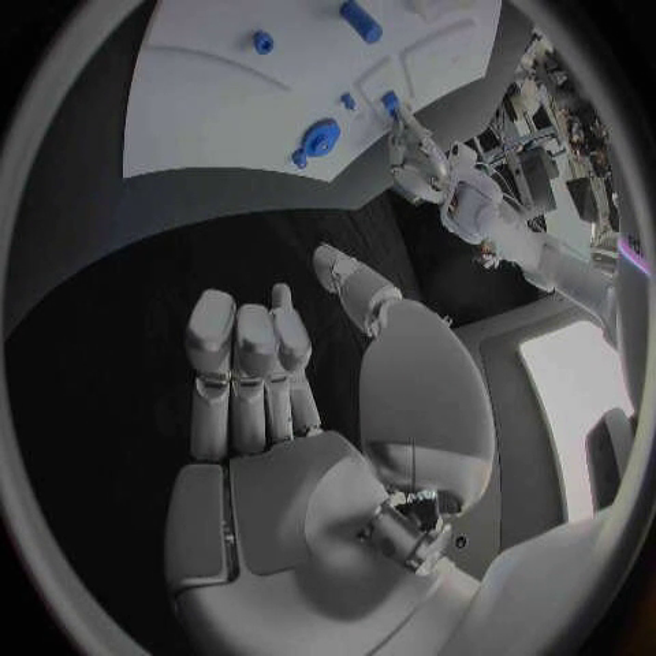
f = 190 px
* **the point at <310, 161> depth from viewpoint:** 0.279 m
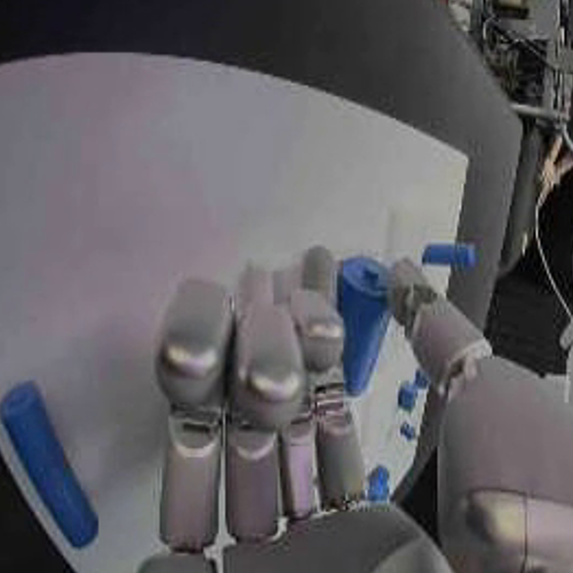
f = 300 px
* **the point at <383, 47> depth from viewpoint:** 0.160 m
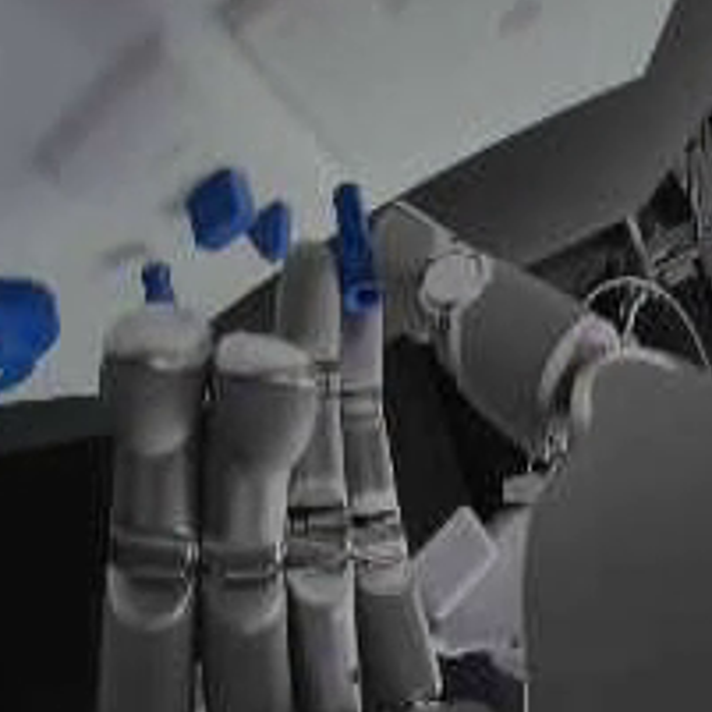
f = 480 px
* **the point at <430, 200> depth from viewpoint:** 0.305 m
